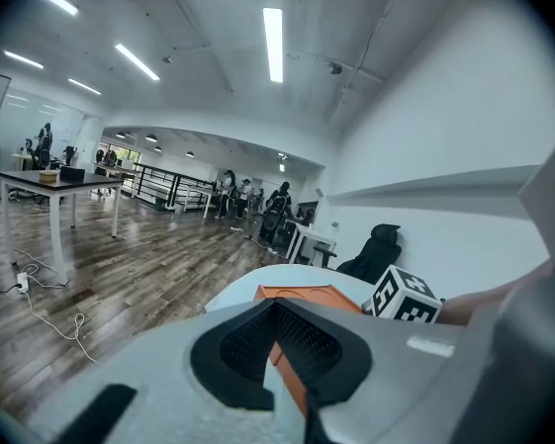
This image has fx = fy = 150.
Q1. From this vantage point, how far off is the spot at (227, 121) (meters)? Number only.
A1. 3.01

Q2. How much more distant than the spot at (208, 95) is the spot at (272, 180) (meters)? Number only.
A2. 1.89

Q3. How far off is the spot at (295, 130) from the spot at (302, 248) (meters)? Number only.
A3. 2.67

Q4. Tell me: the spot at (302, 248) or the spot at (174, 151), which is nearer the camera?
A4. spot at (302, 248)

Q5. Roughly how far is the spot at (208, 95) from the spot at (303, 92) in the actual scene (meters)? Number only.
A5. 2.37

